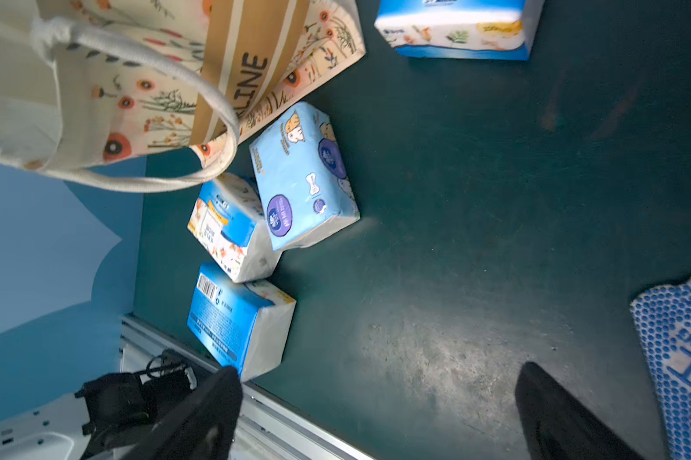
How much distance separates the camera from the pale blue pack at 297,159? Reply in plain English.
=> Around 0.333 metres.
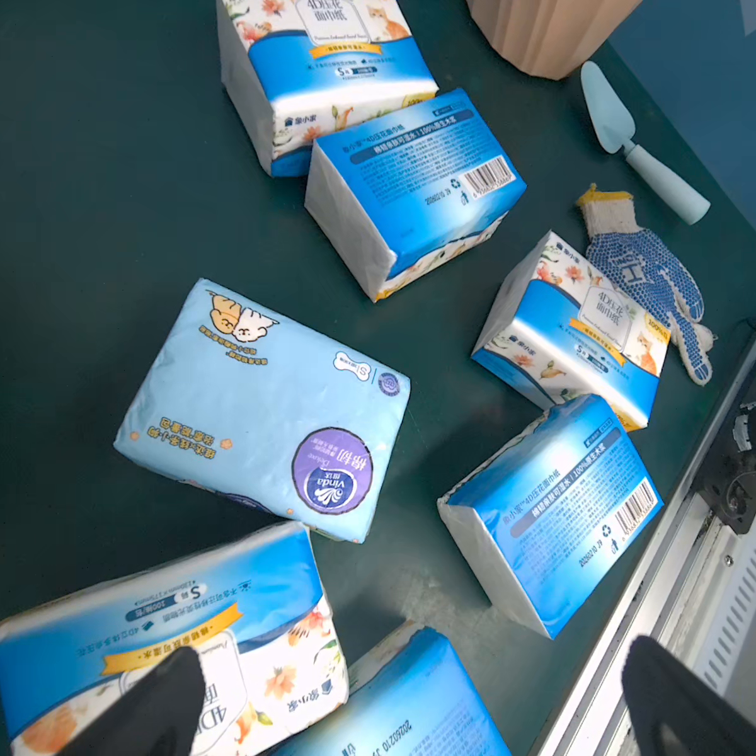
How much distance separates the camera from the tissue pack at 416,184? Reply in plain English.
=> Around 0.283 metres.
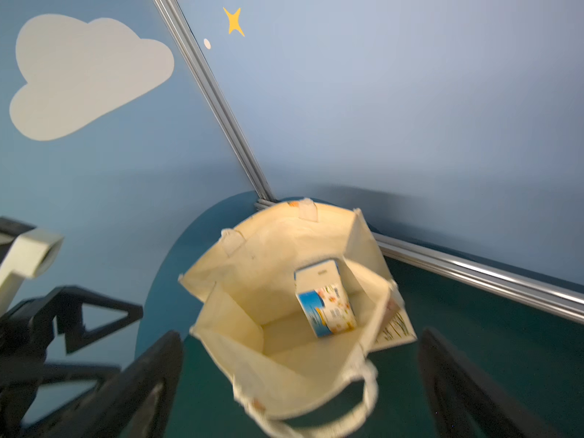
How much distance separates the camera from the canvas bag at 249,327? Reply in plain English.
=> Around 0.491 metres.
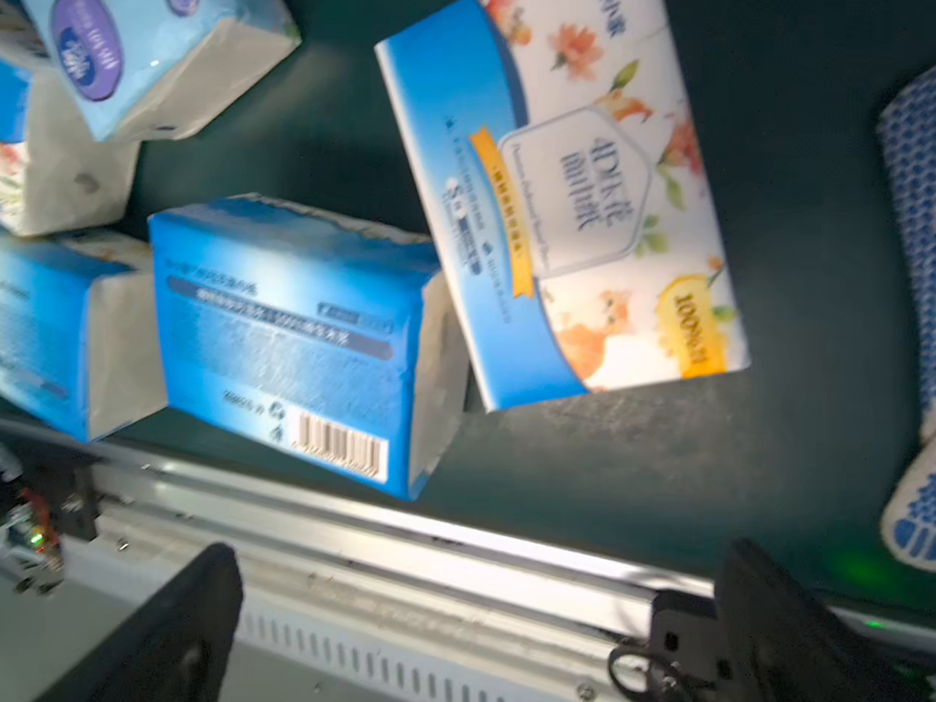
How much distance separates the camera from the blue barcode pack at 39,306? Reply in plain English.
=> Around 0.257 metres.
